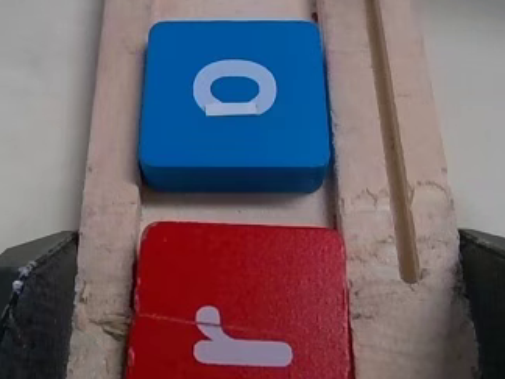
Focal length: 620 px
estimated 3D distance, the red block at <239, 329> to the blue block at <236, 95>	4 cm
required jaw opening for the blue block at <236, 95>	3 cm
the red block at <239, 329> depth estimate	9 cm
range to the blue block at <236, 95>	11 cm
